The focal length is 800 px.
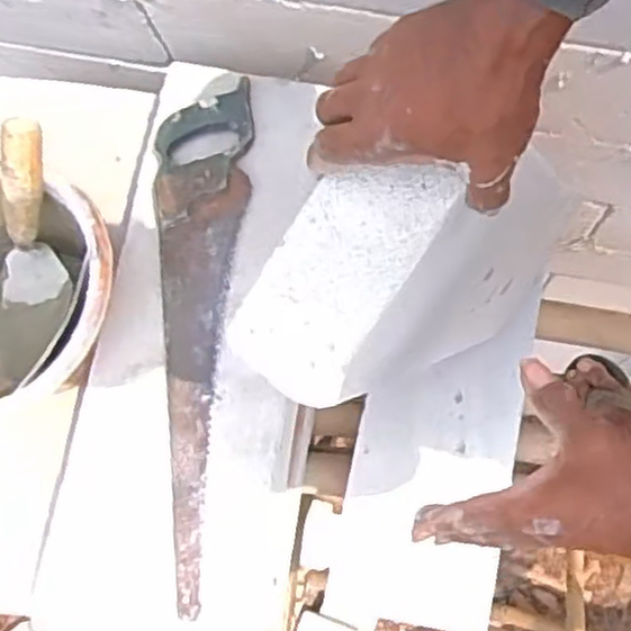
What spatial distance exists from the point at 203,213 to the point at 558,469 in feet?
1.78

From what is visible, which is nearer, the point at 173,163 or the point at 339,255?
the point at 339,255

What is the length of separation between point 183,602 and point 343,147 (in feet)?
1.75

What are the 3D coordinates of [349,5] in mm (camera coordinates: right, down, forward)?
(37, -312, 810)

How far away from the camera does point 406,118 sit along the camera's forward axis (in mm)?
382

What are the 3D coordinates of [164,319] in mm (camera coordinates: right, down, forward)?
(-149, 4, 851)

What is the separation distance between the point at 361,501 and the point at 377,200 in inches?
25.42

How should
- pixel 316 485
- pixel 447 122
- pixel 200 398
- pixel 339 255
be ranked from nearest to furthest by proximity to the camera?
pixel 447 122
pixel 339 255
pixel 200 398
pixel 316 485

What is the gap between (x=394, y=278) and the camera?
0.44 metres

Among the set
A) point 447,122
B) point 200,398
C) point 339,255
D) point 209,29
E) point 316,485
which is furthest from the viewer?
point 316,485

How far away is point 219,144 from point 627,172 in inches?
21.29

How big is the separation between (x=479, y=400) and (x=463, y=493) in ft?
0.39

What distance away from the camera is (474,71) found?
35.7 centimetres

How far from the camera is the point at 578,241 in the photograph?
4.455ft

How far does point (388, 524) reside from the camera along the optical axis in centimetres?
100.0

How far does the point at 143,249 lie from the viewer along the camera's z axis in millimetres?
893

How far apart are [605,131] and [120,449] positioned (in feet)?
2.16

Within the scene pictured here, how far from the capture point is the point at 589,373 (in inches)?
41.92

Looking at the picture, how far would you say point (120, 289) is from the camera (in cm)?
87.6

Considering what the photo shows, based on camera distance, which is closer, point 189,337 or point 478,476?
point 189,337

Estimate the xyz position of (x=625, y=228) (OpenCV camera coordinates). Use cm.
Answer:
(50.5, -14.1, 125.0)

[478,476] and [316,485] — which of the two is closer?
[478,476]

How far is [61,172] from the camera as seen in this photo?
997 millimetres
